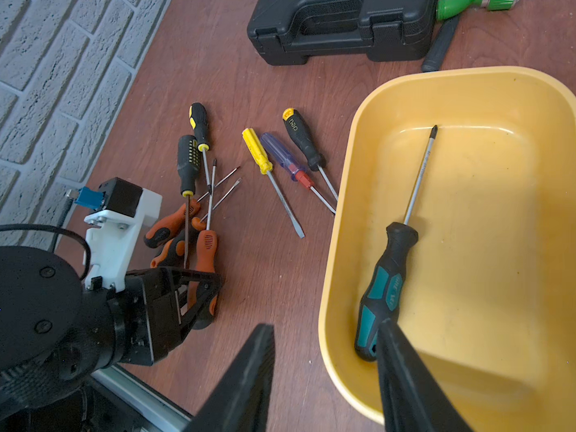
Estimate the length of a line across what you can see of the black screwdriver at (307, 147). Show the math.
Physical size ~ 12.2 cm
Endpoints: (286, 109), (332, 194)
Size in pixels = sqrt((332 - 286)**2 + (194 - 109)**2) = 97 px
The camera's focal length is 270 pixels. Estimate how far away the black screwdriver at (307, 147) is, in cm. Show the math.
Depth = focal length * physical size / size in pixels = 270 * 12.2 / 97 = 34.0 cm
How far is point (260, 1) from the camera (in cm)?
38.5
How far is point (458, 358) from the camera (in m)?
0.215
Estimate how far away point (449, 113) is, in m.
0.265
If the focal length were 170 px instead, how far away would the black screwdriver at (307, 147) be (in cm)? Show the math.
Depth = focal length * physical size / size in pixels = 170 * 12.2 / 97 = 21.4 cm
